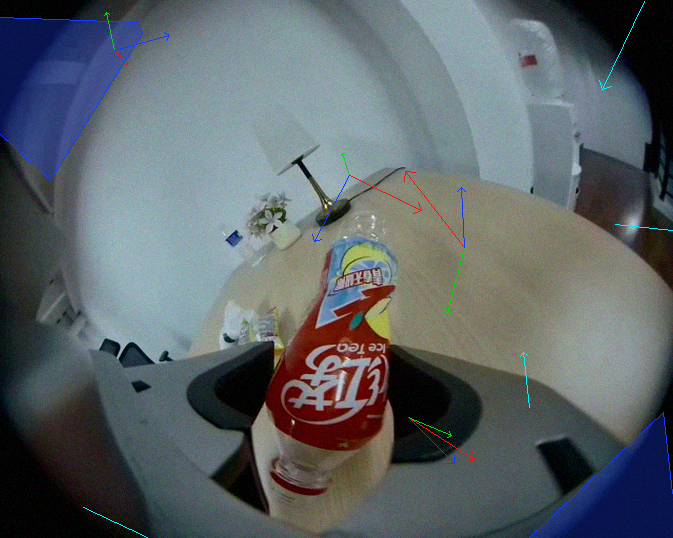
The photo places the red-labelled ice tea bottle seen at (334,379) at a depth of 6 centimeters.
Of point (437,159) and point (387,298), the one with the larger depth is point (437,159).
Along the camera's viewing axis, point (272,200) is 46 centimeters out.
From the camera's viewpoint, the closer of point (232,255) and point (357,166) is point (357,166).
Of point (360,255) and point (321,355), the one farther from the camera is point (360,255).
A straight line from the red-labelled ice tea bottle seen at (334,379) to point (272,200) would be 52 centimeters long.
